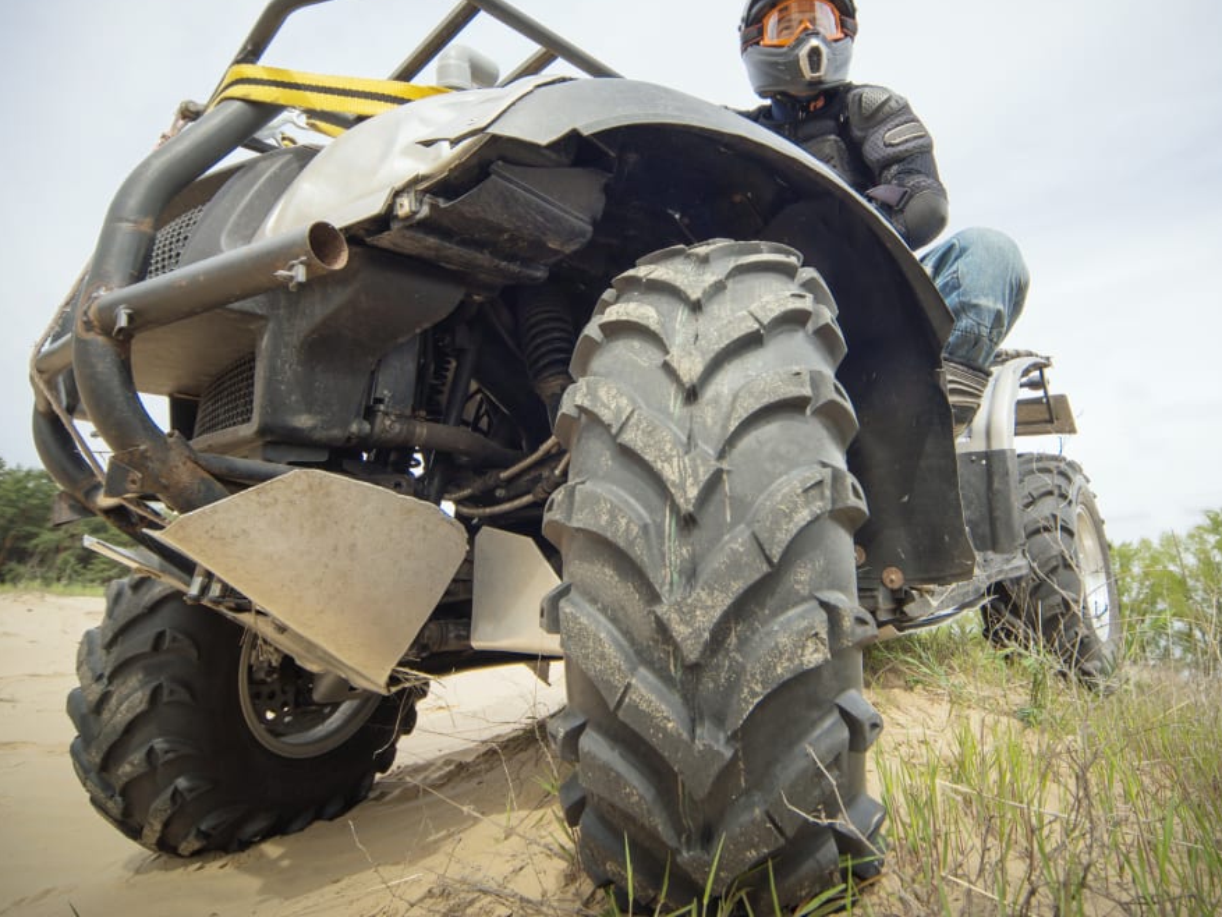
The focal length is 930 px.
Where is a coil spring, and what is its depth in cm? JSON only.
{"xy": [546, 337], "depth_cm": 119.5}
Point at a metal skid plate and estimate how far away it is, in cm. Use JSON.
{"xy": [329, 562], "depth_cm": 94.8}
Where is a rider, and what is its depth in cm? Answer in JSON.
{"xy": [875, 148], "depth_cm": 168.7}
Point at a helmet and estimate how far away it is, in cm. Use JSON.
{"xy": [800, 20], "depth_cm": 184.4}
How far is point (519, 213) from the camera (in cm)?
93.4
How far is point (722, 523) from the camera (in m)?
0.731
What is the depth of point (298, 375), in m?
1.011
